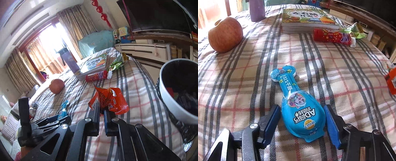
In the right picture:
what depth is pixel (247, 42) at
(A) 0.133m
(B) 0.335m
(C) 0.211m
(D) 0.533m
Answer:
C
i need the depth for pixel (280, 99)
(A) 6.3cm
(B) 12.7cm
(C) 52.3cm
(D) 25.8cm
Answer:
B
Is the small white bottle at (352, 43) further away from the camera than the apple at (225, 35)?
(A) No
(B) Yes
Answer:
B
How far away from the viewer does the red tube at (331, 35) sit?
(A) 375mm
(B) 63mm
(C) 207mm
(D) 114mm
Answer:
C
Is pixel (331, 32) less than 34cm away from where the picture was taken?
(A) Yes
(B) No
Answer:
A
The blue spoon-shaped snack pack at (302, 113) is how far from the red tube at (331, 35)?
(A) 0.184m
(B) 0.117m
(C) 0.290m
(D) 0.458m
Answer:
A
